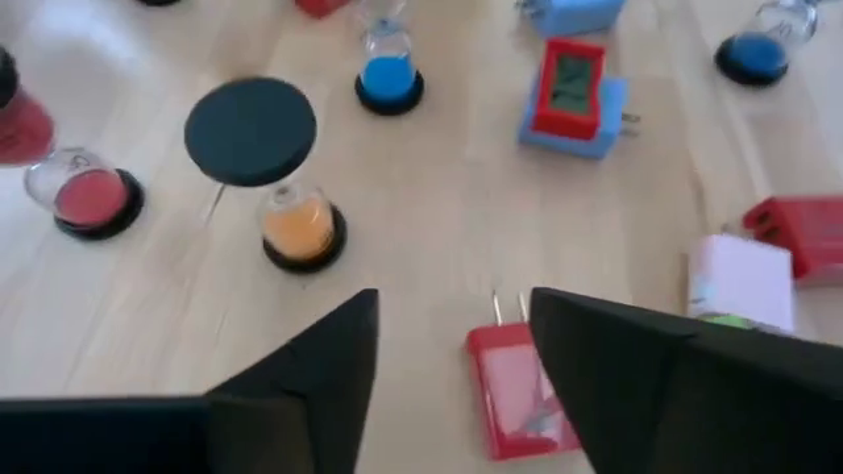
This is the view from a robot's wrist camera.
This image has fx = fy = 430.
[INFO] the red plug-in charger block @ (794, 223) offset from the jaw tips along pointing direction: 11.1 centimetres
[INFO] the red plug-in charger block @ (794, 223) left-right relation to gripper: right
